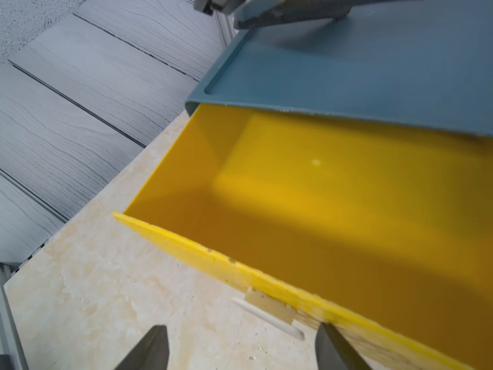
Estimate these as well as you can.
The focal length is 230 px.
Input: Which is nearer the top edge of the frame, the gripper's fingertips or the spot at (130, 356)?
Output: The gripper's fingertips
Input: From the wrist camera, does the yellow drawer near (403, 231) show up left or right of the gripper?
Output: Right
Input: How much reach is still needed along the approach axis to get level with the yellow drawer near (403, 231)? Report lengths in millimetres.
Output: 72 millimetres
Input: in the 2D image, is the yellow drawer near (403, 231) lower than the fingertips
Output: No
